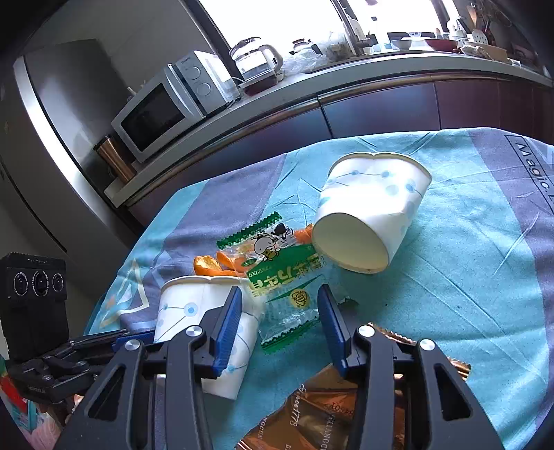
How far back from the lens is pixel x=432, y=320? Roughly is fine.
9 cm
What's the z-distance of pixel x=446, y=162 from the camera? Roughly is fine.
16 cm
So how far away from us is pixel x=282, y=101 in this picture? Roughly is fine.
43 cm
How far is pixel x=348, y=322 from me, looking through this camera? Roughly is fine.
8 cm
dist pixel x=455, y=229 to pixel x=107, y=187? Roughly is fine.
91 cm
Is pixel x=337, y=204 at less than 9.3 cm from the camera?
no
